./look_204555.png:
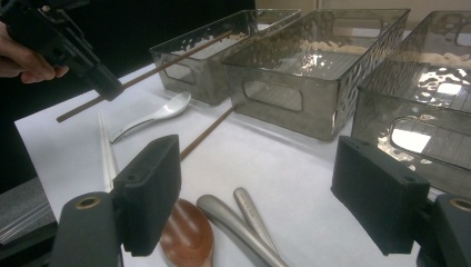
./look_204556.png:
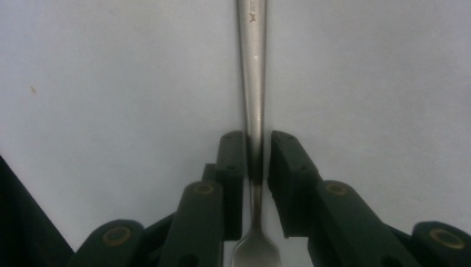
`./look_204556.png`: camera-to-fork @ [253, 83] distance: 4 in
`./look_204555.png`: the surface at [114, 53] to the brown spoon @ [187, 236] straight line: 41 in
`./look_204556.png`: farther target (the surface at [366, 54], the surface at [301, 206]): the surface at [366, 54]
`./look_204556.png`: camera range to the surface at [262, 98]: 4 in
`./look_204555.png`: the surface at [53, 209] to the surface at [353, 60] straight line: 19 in
